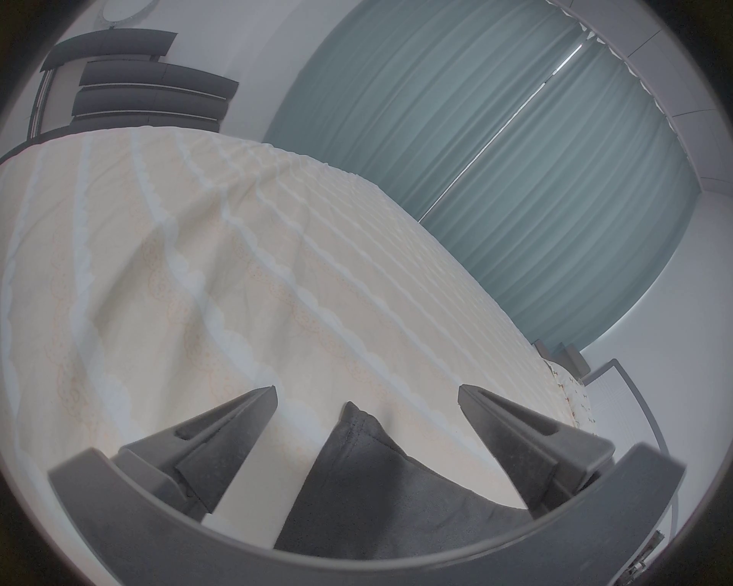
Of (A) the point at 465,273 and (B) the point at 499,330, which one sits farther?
(A) the point at 465,273

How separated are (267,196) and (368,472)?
32.1 cm

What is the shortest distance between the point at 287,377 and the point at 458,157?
149.2 centimetres

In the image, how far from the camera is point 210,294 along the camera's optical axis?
11.3cm

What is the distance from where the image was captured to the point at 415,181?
123.6 cm

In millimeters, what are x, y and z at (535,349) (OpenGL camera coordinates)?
(990, -331, -916)

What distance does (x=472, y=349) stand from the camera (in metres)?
0.325

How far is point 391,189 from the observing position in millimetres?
1317

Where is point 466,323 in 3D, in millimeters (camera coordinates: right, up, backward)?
(216, -66, -396)

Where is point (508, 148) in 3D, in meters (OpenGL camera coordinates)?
(0.911, 0.923, -0.915)

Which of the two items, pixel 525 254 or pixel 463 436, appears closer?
pixel 463 436

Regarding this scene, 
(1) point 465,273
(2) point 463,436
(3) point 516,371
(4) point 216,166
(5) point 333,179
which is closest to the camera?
(2) point 463,436

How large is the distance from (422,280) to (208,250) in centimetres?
35.9

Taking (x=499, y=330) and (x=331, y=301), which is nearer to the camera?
(x=331, y=301)

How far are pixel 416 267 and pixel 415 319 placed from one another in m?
0.193

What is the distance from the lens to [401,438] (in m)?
0.130

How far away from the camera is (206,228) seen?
143mm

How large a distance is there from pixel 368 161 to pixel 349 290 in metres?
1.457

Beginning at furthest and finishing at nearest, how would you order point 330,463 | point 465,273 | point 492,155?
point 492,155 > point 465,273 > point 330,463

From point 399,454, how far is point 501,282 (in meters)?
1.482

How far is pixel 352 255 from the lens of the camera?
0.918 feet

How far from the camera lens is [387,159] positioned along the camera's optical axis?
4.097 feet

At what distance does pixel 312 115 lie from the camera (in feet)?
4.294
